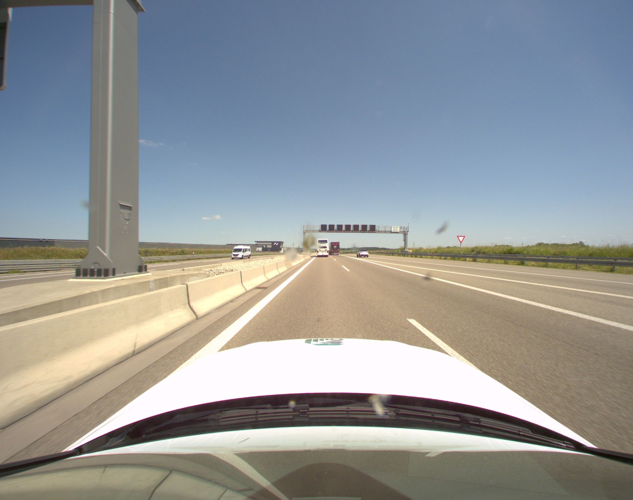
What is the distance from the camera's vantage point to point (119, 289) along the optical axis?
4.17 meters

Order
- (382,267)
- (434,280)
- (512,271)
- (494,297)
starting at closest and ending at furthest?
(494,297)
(434,280)
(512,271)
(382,267)

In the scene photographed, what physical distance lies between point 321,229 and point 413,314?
4915 centimetres

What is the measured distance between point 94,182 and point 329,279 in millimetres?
9298

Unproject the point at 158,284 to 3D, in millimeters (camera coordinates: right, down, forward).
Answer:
(-3535, 779, 5160)

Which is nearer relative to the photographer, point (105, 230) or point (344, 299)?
point (105, 230)

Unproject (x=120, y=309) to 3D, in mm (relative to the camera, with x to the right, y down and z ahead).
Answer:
(-3046, 912, 3593)

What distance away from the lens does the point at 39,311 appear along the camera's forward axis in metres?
2.98

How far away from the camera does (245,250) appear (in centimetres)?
4600

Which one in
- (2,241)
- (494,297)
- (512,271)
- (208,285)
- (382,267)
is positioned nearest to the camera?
(208,285)

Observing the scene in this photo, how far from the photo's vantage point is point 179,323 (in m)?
4.74

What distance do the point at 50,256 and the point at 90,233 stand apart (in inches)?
1106

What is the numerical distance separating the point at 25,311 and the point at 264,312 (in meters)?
3.71

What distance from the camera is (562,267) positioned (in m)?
17.2

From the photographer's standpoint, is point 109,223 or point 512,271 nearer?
point 109,223

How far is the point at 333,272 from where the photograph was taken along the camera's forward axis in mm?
16143

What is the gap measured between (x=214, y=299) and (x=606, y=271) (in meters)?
21.3

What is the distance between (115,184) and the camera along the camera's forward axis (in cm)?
470

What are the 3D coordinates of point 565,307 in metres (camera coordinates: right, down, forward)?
(6.06, 1.42, 5.85)

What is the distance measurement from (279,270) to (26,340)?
13540 mm

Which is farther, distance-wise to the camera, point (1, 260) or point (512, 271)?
point (1, 260)

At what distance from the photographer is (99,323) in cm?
325

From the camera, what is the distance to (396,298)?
723 cm
